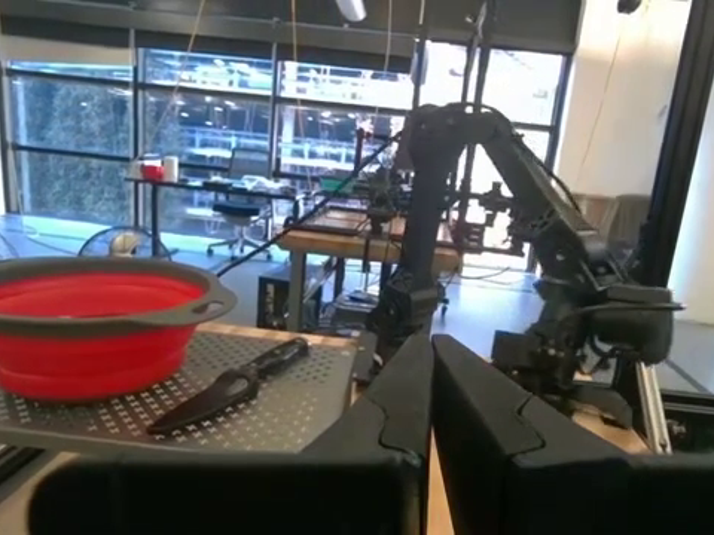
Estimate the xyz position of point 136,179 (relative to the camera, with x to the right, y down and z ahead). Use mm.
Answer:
(-1600, -644, 3626)

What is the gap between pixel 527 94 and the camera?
3.712 meters

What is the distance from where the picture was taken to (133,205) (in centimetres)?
401.3

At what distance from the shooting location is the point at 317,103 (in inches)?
153.00

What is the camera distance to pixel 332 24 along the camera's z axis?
375.5cm

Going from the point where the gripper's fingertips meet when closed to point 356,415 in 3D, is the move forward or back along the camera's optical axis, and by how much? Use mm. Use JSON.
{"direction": "back", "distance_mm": 41}

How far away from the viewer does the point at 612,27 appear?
3.492 metres

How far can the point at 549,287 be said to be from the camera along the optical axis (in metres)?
0.537

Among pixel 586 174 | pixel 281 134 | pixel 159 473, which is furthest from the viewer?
pixel 281 134

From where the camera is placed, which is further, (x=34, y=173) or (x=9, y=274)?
(x=34, y=173)

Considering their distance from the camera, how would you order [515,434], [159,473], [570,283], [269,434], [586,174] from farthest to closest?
1. [586,174]
2. [570,283]
3. [269,434]
4. [515,434]
5. [159,473]

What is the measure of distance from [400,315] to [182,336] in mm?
362

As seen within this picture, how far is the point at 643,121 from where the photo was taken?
3521 mm

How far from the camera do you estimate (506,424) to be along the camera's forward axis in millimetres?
64

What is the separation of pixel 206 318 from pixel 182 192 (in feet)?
12.166

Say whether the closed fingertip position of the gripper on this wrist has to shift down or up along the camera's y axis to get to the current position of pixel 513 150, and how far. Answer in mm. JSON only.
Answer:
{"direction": "up", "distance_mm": 157}

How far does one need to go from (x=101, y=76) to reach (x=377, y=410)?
474.9cm

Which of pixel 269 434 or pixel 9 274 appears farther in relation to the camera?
pixel 9 274

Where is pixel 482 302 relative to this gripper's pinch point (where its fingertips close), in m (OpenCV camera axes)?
(0.989, 0.259, 3.676)

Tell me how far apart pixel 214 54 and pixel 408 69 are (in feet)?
5.059

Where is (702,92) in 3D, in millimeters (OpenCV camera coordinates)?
(456, -231, 599)

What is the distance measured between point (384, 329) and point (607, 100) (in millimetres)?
3666

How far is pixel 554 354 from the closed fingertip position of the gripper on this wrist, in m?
0.435

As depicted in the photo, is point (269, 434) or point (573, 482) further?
point (269, 434)

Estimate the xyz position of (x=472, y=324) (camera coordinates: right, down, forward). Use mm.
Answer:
(796, 394, 3263)

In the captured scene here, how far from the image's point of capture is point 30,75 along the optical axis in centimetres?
410.8

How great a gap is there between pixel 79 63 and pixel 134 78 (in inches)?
18.54
